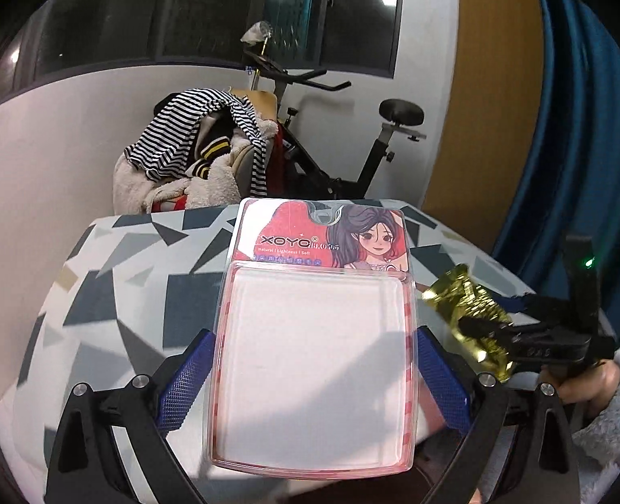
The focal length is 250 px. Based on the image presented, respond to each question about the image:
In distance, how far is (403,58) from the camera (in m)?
0.94

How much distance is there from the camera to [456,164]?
64.0 cm

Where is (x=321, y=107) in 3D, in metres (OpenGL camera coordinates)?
(0.066, 0.844, -1.269)

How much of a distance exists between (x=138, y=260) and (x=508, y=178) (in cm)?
98.9

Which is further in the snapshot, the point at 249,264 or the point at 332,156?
the point at 332,156

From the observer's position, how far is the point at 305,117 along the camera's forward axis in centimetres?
133.7

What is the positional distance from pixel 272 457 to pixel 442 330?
0.31 m

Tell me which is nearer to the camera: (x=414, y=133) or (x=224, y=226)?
(x=224, y=226)

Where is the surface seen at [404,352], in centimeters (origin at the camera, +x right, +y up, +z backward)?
(4.6, -4.9, -10.8)

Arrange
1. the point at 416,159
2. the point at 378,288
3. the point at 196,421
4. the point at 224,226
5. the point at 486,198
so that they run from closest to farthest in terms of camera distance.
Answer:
the point at 378,288
the point at 196,421
the point at 224,226
the point at 486,198
the point at 416,159

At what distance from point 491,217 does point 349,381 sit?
82.1cm

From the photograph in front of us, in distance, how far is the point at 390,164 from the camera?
1255mm

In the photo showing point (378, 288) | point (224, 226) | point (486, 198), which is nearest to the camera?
point (378, 288)

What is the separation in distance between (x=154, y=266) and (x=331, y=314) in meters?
0.38

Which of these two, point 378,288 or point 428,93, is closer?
point 378,288

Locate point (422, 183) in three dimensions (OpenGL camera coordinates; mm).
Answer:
(613, 378, -1222)

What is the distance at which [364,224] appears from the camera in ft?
0.47

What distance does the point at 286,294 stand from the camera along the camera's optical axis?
0.12 metres

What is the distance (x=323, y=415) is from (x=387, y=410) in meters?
0.03

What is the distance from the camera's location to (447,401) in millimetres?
71

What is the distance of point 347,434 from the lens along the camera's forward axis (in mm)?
89

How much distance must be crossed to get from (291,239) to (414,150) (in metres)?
1.29

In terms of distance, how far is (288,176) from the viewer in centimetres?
123.6
